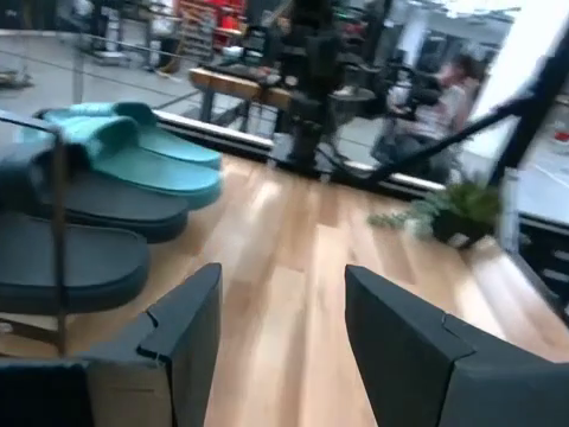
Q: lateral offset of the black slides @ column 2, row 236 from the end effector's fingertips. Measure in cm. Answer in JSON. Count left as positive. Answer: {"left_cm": 20.1}
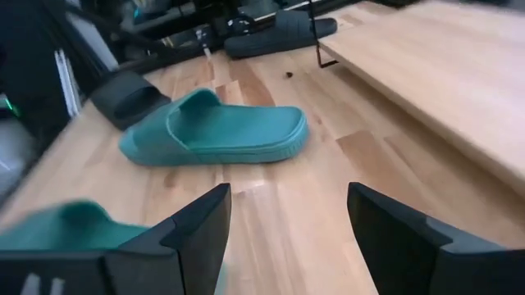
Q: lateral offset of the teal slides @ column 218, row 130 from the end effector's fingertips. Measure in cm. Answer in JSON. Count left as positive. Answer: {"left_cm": 7.3}
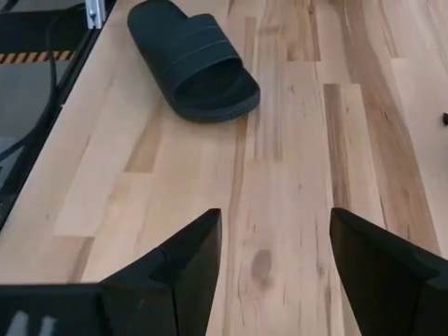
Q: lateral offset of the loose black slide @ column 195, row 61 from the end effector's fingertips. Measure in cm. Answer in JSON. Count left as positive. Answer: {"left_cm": 7.1}
